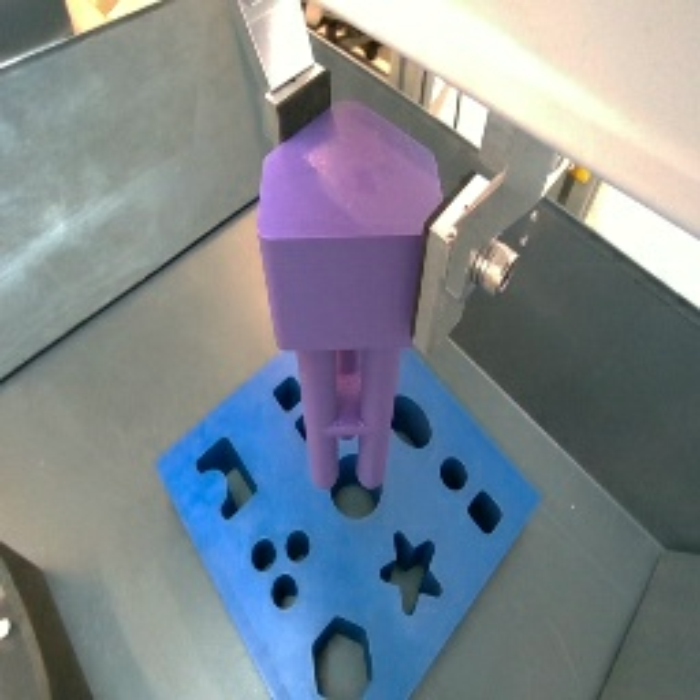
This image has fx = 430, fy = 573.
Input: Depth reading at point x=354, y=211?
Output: about 11.8 centimeters
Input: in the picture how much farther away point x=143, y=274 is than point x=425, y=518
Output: about 17.0 centimeters
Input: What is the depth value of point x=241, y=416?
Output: about 37.6 centimeters
